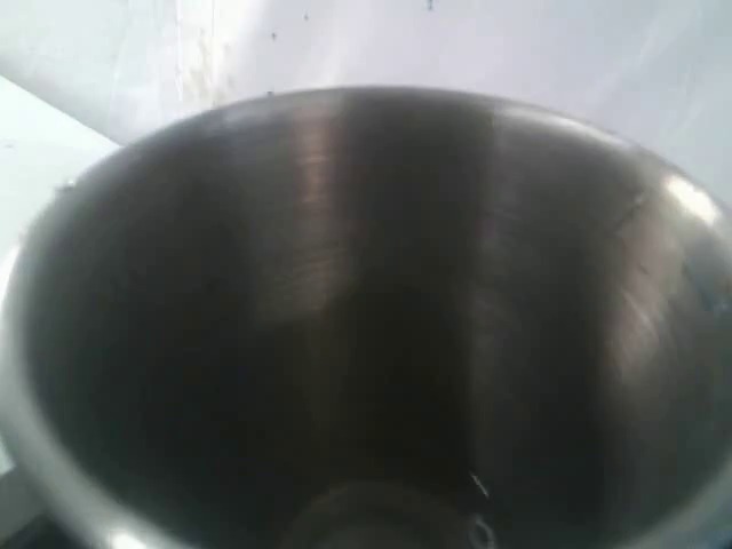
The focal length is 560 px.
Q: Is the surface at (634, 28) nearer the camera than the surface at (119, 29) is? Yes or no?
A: yes
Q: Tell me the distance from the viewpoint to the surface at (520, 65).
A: roughly 445 mm
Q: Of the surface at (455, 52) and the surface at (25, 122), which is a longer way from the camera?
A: the surface at (25, 122)
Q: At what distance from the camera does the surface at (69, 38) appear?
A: roughly 792 mm
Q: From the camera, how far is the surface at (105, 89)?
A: roughly 794 mm
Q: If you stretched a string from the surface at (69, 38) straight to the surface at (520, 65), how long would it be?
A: roughly 654 mm
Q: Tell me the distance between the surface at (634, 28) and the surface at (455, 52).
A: roughly 136 mm
